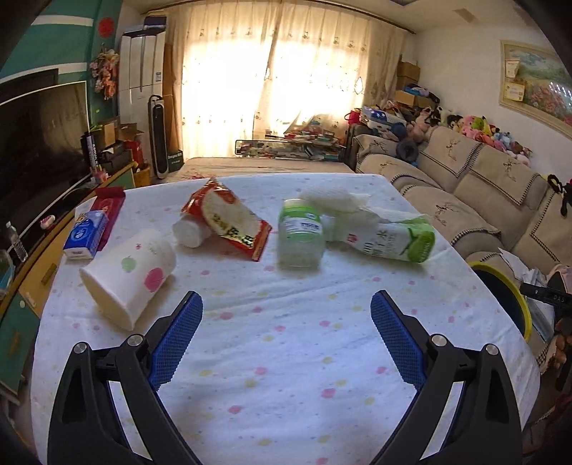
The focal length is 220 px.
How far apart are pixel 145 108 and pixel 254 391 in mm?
2480

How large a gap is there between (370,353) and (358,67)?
9.962 feet

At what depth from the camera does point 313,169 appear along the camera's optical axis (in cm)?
210.0

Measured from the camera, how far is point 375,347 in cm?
16.5

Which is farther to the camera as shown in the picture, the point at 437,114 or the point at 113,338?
the point at 437,114

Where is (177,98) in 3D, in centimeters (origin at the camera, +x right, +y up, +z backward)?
(-128.6, 165.8, -206.1)

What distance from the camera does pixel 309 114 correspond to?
243.7 centimetres

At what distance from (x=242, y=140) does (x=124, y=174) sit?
1.401m

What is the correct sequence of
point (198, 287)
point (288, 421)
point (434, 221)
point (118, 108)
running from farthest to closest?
point (118, 108)
point (434, 221)
point (198, 287)
point (288, 421)

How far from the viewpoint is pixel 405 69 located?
1876 mm

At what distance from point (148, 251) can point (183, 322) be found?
109mm

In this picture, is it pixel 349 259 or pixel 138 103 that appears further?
pixel 138 103

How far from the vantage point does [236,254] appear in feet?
0.815

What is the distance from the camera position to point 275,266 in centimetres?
23.8

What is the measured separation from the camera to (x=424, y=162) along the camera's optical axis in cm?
173.3

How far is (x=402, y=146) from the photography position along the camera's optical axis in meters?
1.833

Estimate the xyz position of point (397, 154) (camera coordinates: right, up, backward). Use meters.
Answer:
(1.125, 0.802, -1.876)
